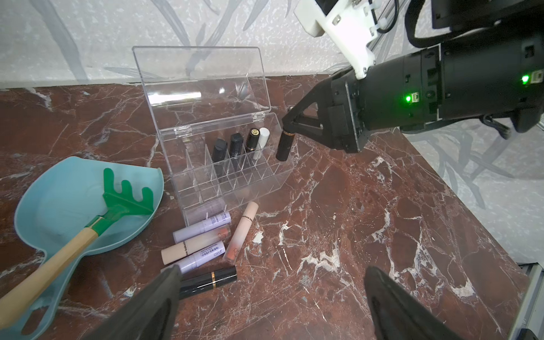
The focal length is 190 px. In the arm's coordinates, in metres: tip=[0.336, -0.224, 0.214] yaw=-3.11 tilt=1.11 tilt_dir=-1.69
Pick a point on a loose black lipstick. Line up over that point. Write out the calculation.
Loose black lipstick: at (209, 284)
Where the gripper would land: (226, 300)
Offset right in the picture ≈ -0.026 m
Offset up in the picture ≈ 0.015 m
Picture right, in the arm's axes = (cos(yaw), sin(yaw)) = (cos(-3.11), sin(-3.11)) = (-1.000, -0.032)
Picture up, in the arm's axes = (-sin(yaw), cos(yaw)) = (0.032, -1.000)
Move = offset right × picture right + offset up × picture up = -0.026 × (-1.000, -0.032) + 0.015 × (0.032, -1.000) = (0.026, -0.014) m
Target = tip + move = (0.336, -0.224) + (0.026, -0.014) = (0.362, -0.238) m
Length of the move = √(0.026² + (-0.014)²) = 0.030 m
Lined up before moving (within 0.02 m)? 0.030 ≥ 0.02, so no
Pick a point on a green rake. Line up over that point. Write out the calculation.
Green rake: at (127, 196)
Where the gripper would land: (226, 300)
Offset right in the picture ≈ -0.154 m
Offset up in the picture ≈ 0.111 m
Picture right, in the arm's axes = (cos(yaw), sin(yaw)) = (cos(-3.11), sin(-3.11)) = (-1.000, -0.032)
Picture up, in the arm's axes = (-sin(yaw), cos(yaw)) = (0.032, -1.000)
Move = offset right × picture right + offset up × picture up = -0.154 × (-1.000, -0.032) + 0.111 × (0.032, -1.000) = (0.158, -0.106) m
Target = tip + move = (0.336, -0.224) + (0.158, -0.106) = (0.494, -0.330) m
Length of the move = √(0.158² + (-0.106)²) = 0.190 m
Lined up before moving (within 0.02 m)? 0.190 ≥ 0.02, so no
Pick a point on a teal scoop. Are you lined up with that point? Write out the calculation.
Teal scoop: at (73, 200)
Where the gripper would land: (226, 300)
Offset right in the picture ≈ -0.219 m
Offset up in the picture ≈ 0.104 m
Picture right, in the arm's axes = (cos(yaw), sin(yaw)) = (cos(-3.11), sin(-3.11)) = (-1.000, -0.032)
Picture up, in the arm's axes = (-sin(yaw), cos(yaw)) = (0.032, -1.000)
Move = offset right × picture right + offset up × picture up = -0.219 × (-1.000, -0.032) + 0.104 × (0.032, -1.000) = (0.222, -0.097) m
Target = tip + move = (0.336, -0.224) + (0.222, -0.097) = (0.558, -0.321) m
Length of the move = √(0.222² + (-0.097)²) = 0.242 m
Lined up (within 0.02 m)? 0.242 ≥ 0.02, so no
